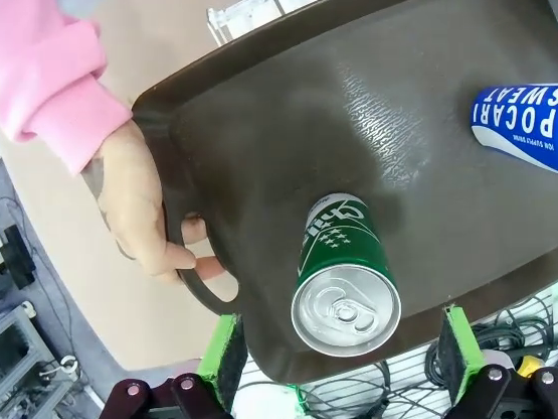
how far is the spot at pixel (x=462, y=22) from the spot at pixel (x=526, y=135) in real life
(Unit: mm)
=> 129 mm
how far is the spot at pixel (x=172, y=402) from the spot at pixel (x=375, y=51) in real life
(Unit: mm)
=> 272 mm
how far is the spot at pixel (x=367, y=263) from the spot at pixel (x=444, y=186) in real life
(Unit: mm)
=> 163 mm
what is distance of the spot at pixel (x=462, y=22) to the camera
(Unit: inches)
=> 9.6 in
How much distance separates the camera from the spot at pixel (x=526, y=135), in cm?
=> 17.6 cm
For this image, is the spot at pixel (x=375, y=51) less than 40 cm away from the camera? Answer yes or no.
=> yes
